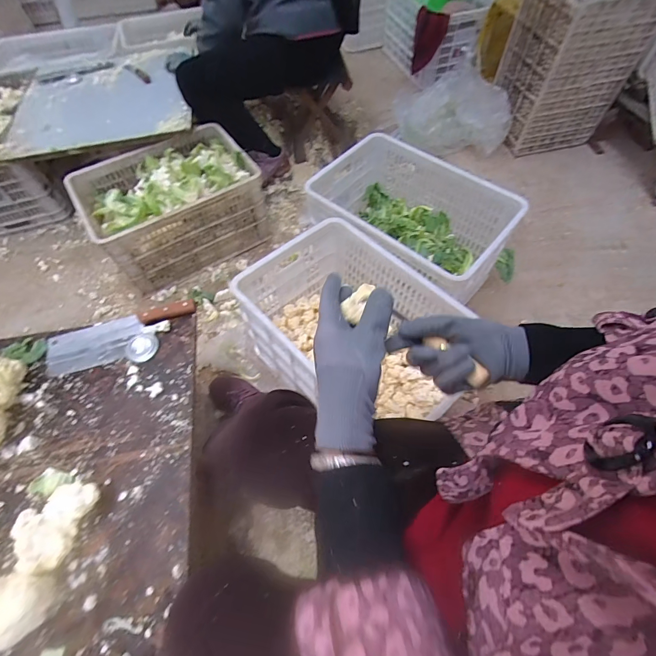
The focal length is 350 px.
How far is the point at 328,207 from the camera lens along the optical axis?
1.005 m

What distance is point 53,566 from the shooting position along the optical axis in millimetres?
519

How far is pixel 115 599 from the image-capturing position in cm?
51.5

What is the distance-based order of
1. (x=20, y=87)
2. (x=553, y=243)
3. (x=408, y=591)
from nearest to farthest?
(x=408, y=591) → (x=553, y=243) → (x=20, y=87)

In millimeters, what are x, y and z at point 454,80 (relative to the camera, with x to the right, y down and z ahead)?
(513, -1005, 1429)

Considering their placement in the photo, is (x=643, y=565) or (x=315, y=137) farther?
(x=315, y=137)

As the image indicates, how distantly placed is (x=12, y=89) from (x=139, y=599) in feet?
6.312

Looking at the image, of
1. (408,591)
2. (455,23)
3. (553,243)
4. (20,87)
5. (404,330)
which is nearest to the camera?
(408,591)

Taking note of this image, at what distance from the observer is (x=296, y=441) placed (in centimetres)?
42.1

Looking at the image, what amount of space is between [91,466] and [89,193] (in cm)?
102.0

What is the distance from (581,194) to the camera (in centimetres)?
139.4

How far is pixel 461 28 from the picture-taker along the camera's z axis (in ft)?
5.780

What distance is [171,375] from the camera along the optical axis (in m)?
0.711

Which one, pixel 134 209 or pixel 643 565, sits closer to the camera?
pixel 643 565

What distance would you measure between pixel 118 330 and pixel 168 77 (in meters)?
1.163

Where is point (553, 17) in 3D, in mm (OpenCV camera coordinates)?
(711, -979, 1110)

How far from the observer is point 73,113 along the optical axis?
4.309 feet

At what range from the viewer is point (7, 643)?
456 mm

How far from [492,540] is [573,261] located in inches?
50.11

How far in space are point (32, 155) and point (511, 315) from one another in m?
1.659

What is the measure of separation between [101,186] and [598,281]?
1.722 meters

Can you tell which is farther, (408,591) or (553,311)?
(553,311)

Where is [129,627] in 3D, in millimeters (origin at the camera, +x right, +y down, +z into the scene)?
(-281, 424, 499)
